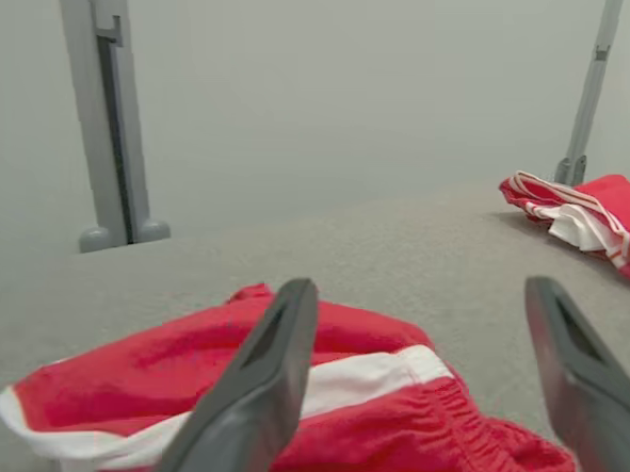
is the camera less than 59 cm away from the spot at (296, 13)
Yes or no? No
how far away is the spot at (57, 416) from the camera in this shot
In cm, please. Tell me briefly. Maybe 20.2 cm.
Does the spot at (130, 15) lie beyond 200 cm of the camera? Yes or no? No
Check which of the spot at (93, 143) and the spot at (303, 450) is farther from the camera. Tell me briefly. That's the spot at (93, 143).
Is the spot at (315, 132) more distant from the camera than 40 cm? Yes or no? Yes
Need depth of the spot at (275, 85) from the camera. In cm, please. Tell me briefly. 80.5 cm, roughly.
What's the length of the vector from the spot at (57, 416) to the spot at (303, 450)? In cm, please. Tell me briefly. I get 8.8 cm.
